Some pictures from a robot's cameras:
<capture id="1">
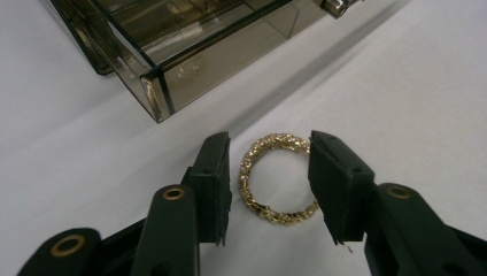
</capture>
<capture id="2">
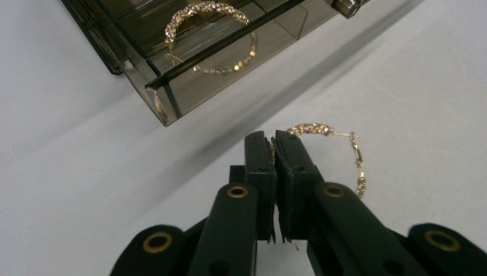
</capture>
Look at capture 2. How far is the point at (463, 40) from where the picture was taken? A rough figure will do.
The point at (463, 40) sits about 18 centimeters away.
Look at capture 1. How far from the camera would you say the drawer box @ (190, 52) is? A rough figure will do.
8 centimeters or so.
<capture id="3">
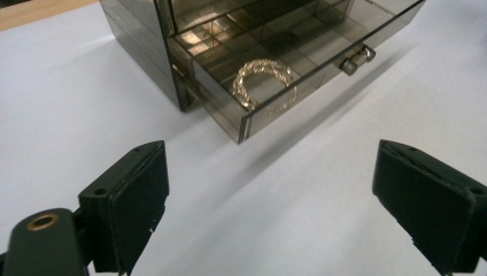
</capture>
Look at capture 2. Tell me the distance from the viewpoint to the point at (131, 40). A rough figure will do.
Somewhere near 9 centimeters.
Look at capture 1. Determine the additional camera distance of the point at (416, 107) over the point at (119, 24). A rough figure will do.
Just about 7 centimeters.
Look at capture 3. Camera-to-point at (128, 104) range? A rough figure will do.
It's 22 centimeters away.
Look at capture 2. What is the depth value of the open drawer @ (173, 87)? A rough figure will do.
Somewhere near 9 centimeters.
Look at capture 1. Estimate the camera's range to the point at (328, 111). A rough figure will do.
15 centimeters or so.
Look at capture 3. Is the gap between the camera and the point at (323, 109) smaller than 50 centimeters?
yes
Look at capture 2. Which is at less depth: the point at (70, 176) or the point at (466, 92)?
The point at (70, 176), it seems.
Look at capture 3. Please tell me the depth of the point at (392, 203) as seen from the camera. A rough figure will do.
Its depth is about 8 centimeters.
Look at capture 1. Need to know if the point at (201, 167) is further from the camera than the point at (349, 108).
no
